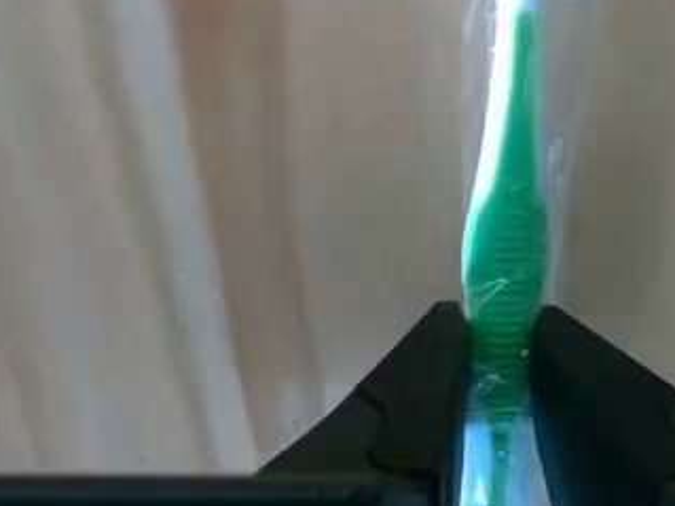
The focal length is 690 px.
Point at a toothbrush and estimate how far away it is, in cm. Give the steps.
Position in the image: (504, 221)
Endpoints: (466, 222), (544, 222)
Size in the image = 544 − 466 = 78 px
Physical size ≈ 1.1 cm
Distance = focal length × physical size ÷ size in the image = 690 × 1.1 ÷ 78 = 9.7 cm
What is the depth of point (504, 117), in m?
0.094
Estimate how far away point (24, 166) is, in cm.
9.2
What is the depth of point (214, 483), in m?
0.037
